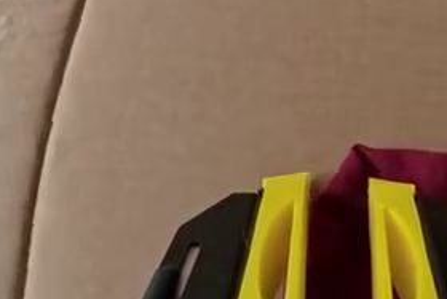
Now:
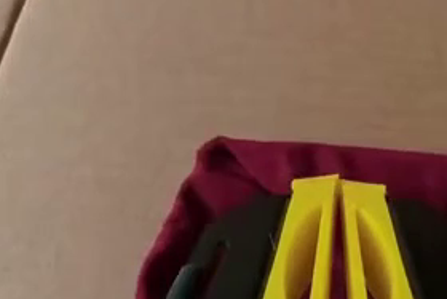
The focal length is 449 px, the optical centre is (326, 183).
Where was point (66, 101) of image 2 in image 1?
[163, 88]
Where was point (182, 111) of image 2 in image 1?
[302, 105]
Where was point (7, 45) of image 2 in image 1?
[80, 19]
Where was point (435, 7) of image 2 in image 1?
out of view
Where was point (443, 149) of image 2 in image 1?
out of view
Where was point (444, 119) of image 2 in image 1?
out of view
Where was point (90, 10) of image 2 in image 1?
out of view
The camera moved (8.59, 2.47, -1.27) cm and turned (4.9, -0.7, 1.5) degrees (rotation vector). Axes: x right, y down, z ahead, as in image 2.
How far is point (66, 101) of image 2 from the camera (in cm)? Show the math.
Same point in image 1: (163, 88)
Lens distortion: too large to triangulate
Depth by eye ≈ 28.8 cm
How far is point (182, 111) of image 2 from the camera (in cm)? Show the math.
Same point in image 1: (302, 105)
Lens distortion: too large to triangulate
Depth by eye ≈ 29.7 cm
